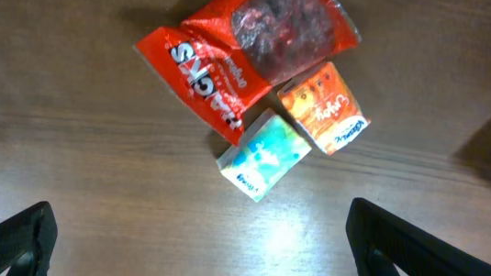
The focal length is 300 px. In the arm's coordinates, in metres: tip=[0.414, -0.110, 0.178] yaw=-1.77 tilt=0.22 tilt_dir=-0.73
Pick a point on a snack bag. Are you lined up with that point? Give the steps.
Snack bag: at (273, 25)
Spot straight below the gripper: (181, 104)
Offset right in the picture ≈ 0.072 m
Offset up in the picture ≈ 0.062 m
Picture right, in the arm's axes = (cos(yaw), sin(yaw)) = (cos(-1.77), sin(-1.77)) = (-0.198, -0.980)
Picture up, in the arm's axes = (-sin(yaw), cos(yaw)) = (0.980, -0.198)
Move = offset right · picture right + offset up · picture up = 0.072 · (-0.198, -0.980) + 0.062 · (0.980, -0.198) = (0.047, -0.083) m
Target = tip + move = (0.414, -0.110) + (0.047, -0.083) = (0.461, -0.193) m
Distance to move = √(0.047² + (-0.083)²) = 0.095 m
Lined up (within 0.02 m)? 0.095 ≥ 0.02, so no
